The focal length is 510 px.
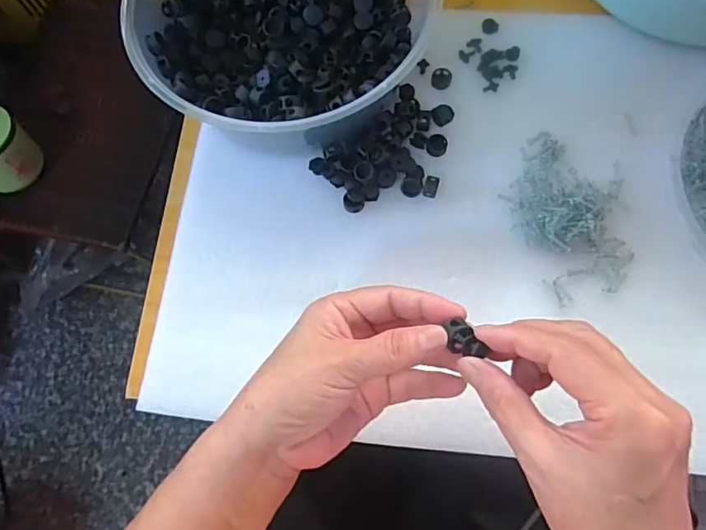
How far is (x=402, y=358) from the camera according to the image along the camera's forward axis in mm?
281

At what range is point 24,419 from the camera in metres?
0.979

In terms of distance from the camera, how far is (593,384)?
0.233 meters

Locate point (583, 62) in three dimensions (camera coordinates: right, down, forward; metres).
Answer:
(0.210, -0.186, 0.460)

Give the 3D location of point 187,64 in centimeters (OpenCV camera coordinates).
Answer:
(-13.7, -16.6, 40.7)

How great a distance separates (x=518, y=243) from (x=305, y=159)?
19.0 centimetres

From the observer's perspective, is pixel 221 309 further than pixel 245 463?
Yes

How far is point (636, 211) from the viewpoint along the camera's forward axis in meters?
0.419

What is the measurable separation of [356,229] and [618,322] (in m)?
0.215

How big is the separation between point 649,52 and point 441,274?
0.288 meters

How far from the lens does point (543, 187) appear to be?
426 millimetres

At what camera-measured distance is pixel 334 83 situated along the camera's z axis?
0.389 m

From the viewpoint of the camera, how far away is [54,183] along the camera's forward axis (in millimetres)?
723

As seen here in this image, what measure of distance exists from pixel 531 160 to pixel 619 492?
10.94 inches

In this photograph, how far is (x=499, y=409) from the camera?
261 millimetres

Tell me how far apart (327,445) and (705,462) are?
0.900ft

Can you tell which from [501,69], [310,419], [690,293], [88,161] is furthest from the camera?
[88,161]

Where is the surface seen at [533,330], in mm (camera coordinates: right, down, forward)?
(89, 31, 259)

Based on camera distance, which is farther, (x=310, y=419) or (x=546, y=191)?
(x=546, y=191)

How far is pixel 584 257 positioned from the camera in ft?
1.350

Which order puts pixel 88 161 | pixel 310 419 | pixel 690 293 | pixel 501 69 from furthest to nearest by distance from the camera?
pixel 88 161 > pixel 501 69 > pixel 690 293 > pixel 310 419

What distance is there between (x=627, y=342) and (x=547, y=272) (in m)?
0.077
